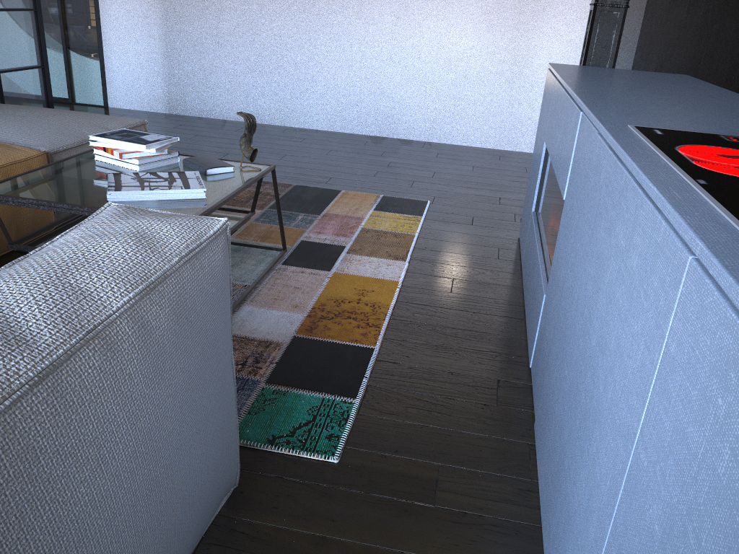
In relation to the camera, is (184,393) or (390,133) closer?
(184,393)

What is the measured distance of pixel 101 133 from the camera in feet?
8.11

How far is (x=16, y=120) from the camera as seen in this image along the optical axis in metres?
3.08

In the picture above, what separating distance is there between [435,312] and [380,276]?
348mm

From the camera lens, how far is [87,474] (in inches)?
31.6

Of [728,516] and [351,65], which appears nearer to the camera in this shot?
[728,516]

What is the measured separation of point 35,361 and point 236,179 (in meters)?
1.68

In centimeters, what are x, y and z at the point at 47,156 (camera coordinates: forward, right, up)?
(279, -140, 54)

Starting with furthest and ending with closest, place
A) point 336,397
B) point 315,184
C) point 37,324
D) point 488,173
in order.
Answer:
point 488,173, point 315,184, point 336,397, point 37,324

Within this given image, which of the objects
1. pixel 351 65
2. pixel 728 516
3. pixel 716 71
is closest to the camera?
pixel 728 516

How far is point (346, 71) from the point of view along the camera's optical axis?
5202 millimetres

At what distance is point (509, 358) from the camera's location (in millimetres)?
2115

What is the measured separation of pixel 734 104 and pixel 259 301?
5.47 ft

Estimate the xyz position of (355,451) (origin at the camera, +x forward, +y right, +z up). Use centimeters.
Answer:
(163, -4, -43)

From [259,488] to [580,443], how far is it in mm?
743

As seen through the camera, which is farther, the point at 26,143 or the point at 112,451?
the point at 26,143

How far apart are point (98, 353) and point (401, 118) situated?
185 inches

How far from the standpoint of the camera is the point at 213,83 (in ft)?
17.9

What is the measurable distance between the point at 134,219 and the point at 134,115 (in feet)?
15.5

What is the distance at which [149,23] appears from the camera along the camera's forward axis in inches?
211

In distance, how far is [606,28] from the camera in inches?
118

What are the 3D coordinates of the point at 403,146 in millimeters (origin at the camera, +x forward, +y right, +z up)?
(5069, 272, 1070)

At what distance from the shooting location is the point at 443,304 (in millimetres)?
2459
